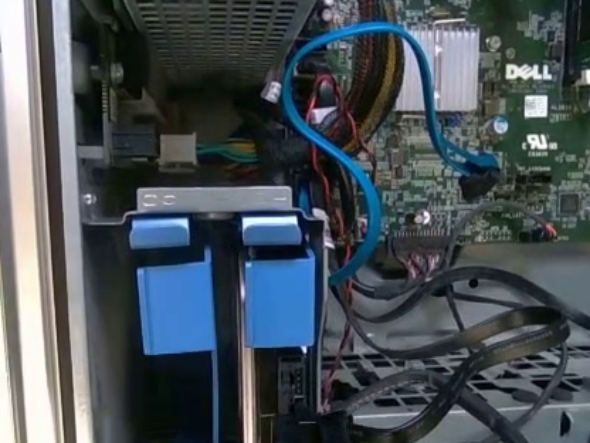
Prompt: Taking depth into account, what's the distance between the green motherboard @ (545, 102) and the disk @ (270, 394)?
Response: About 23.7 cm, straight-line.

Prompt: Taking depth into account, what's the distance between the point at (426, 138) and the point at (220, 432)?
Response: About 19.0 cm, straight-line.

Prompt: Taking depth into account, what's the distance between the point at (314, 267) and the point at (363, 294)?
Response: About 15.2 cm, straight-line.

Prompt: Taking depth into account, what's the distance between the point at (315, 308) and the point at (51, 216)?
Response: About 19.0 cm, straight-line.

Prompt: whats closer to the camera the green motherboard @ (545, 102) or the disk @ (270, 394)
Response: The disk is closer.

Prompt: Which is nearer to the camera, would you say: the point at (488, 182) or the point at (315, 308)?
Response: I'd say the point at (315, 308).

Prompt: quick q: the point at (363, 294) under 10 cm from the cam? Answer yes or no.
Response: no

